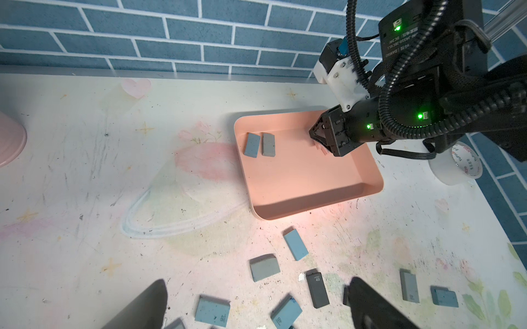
**Question:** Tell me if the blue eraser at (x=297, y=247) is on the left or right side of the fingertips as seen in the image.
(1) right
(2) left
**Answer:** 1

**Question:** Within the camera frame, is the grey-blue eraser at (x=253, y=138) situated up or down from the blue eraser at (x=297, y=247)?
(1) down
(2) up
**Answer:** 2

